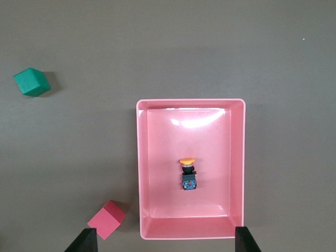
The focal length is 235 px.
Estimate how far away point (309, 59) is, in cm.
59.8
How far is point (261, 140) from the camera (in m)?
0.62
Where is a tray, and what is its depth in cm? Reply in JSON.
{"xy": [168, 181], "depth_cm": 62.7}
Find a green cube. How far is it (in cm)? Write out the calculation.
Pixel: (32, 81)
Edge pixels: (19, 89), (45, 76)
Size in pixels = √((45 − 19)² + (89 − 76)²) = 29 px
True size ≈ 6.9 cm
Distance from the camera = focal length × true size / size in pixels = 235 × 6.9 / 29 = 55.9 cm
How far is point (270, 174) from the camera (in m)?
0.63
